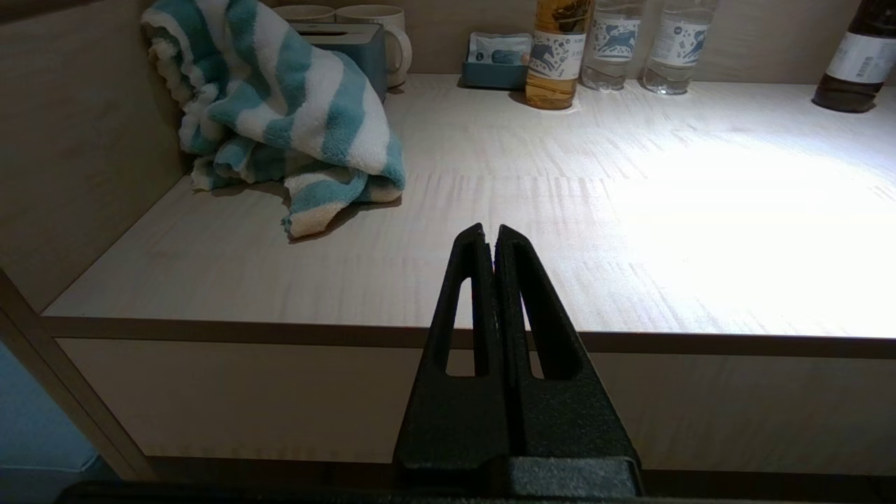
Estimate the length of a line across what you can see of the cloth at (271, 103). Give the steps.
Actual size: about 18.1 cm
Opposite edges: (178, 137), (363, 71)
Apparent size = sqrt((363 - 178)^2 + (137 - 71)^2) = 196 px
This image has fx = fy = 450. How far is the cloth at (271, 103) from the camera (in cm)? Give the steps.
Depth = focal length * actual size / apparent size = 450 * 18.1 / 196 = 41.6 cm
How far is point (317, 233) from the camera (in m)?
0.363
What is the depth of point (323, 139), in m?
0.374
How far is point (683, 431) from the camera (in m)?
0.332
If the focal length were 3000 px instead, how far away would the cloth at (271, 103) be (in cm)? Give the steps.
Depth = focal length * actual size / apparent size = 3000 * 18.1 / 196 = 277.0 cm
